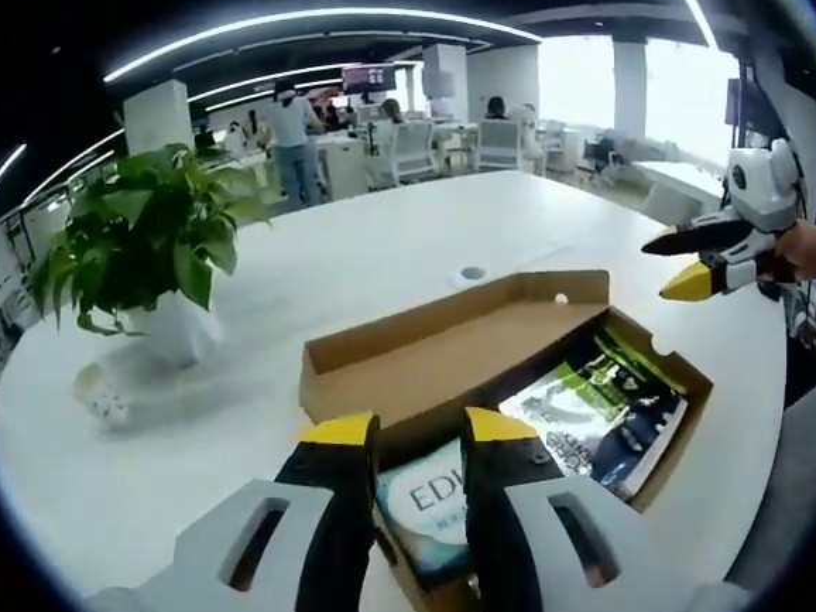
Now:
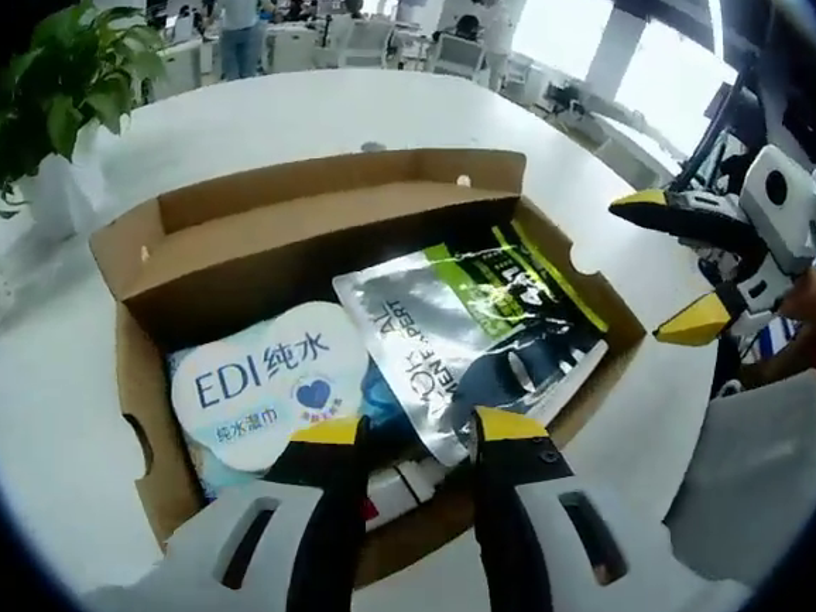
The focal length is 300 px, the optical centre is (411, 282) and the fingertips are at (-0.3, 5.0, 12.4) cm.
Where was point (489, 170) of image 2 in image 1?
[579, 287]
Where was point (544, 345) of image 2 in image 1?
[643, 416]
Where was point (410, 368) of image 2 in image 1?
[563, 454]
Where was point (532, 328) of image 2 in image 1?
[634, 407]
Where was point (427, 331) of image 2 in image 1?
[568, 428]
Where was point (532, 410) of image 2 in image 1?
[638, 465]
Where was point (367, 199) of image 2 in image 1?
[492, 331]
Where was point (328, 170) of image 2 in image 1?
[450, 308]
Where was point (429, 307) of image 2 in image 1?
[566, 411]
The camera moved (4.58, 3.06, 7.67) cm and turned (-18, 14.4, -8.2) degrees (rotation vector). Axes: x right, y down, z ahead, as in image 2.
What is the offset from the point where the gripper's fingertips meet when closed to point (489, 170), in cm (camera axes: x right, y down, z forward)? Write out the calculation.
In image 1: (579, 287)
Lens distortion: too large to triangulate
Depth by eye ≈ 26.1 cm
Right of the camera ≈ 7.3 cm
Down from the camera ≈ -10.5 cm
From the fingertips = (right, down, depth) - fingertips = (7.3, -10.5, 26.1) - (-0.3, 5.0, 12.4) = (7.6, -15.5, 13.7) cm
Between the fingers? no
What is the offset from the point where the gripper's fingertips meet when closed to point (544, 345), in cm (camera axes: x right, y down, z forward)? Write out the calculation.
In image 1: (643, 416)
Lens distortion: too large to triangulate
Depth by eye ≈ 16.8 cm
Right of the camera ≈ 8.1 cm
Down from the camera ≈ 3.8 cm
From the fingertips = (right, down, depth) - fingertips = (8.1, 3.8, 16.8) - (-0.3, 5.0, 12.4) = (8.4, -1.2, 4.4) cm
Between the fingers? no
